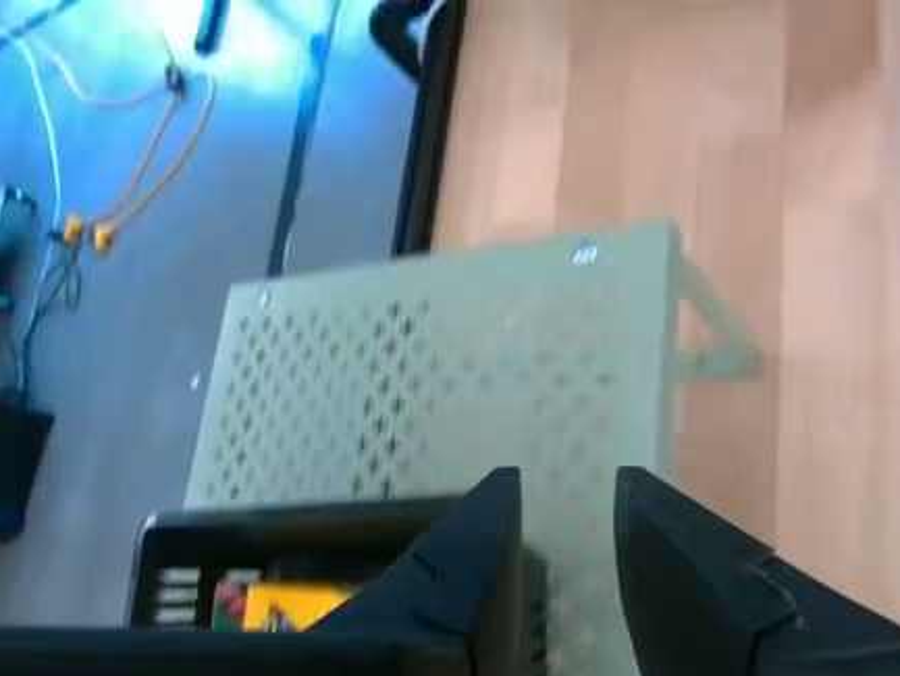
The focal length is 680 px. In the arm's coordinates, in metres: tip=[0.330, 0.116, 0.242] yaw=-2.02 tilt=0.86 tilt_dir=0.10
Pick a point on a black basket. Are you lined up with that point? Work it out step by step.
Black basket: pixel (281, 573)
Where the gripper would land if it went straight down: (805, 582)
Offset right in the image ~ -0.151 m
Offset up in the image ~ -0.001 m
Image right, in the arm's axes = (cos(yaw), sin(yaw)) = (cos(-2.02), sin(-2.02)) = (-0.434, -0.901)
Image up, in the arm's axes = (-sin(yaw), cos(yaw)) = (0.901, -0.434)
Move = offset right * image right + offset up * image up = -0.151 * (-0.434, -0.901) + (-0.001) * (0.901, -0.434) = (0.065, 0.136) m
New position = tip + move = (0.330, 0.116) + (0.065, 0.136) = (0.395, 0.252) m
Length of the move = sqrt(0.065**2 + 0.136**2) = 0.151 m
Lined up (within 0.02 m)? 0.151 >= 0.02, so no
